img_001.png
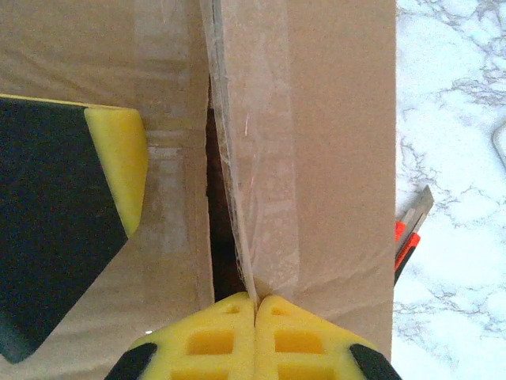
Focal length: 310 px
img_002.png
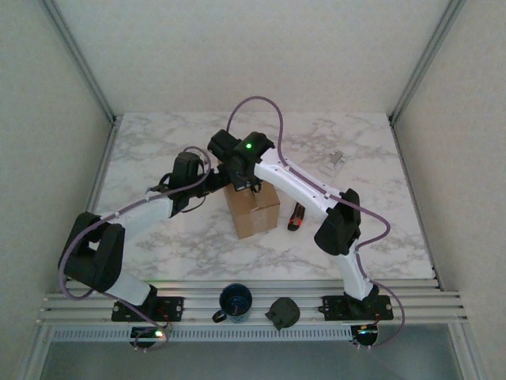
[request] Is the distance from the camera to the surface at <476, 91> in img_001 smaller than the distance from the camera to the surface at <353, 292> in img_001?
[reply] no
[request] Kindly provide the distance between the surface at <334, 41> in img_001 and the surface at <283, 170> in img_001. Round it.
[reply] about 4 cm
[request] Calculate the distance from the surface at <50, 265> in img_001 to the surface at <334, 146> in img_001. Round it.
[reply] about 8 cm
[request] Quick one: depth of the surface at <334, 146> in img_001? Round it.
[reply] about 10 cm
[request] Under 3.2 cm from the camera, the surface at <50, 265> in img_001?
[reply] no
